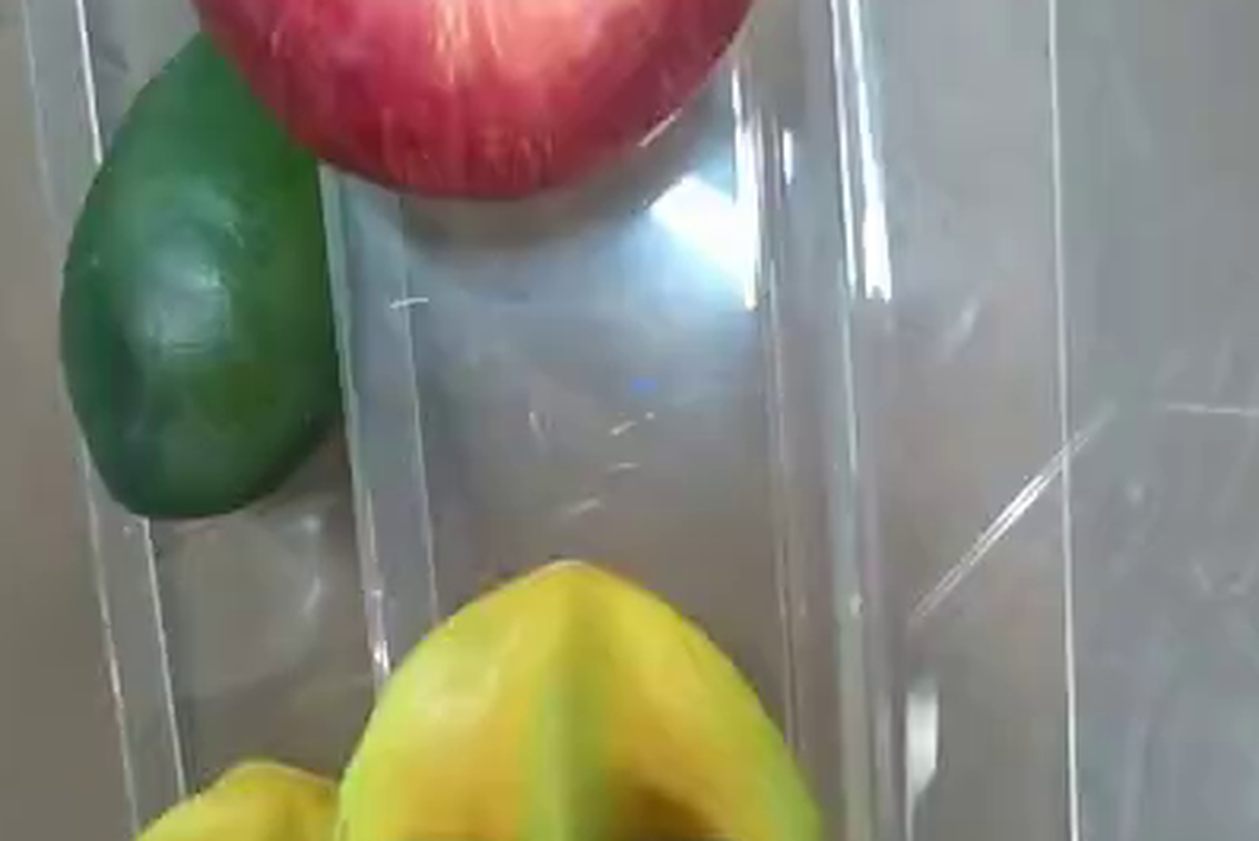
**If the yellow star fruit at (569, 706) were put where the green fruit at (201, 309) is and the green fruit at (201, 309) where the yellow star fruit at (569, 706) is, would the green fruit at (201, 309) be moving toward the camera?**
yes

**In a camera frame with z pointing forward, is the z-offset from the green fruit at (201, 309) to the yellow star fruit at (569, 706) negative or positive?**
negative

**If a tape measure were stretched from the green fruit at (201, 309) to the yellow star fruit at (569, 706), which way would it unroll in the image, left or right?**
right

**A person facing toward the camera: which side of the green fruit at (201, 309) is the yellow star fruit at (569, 706) on for them, right or left?**
left

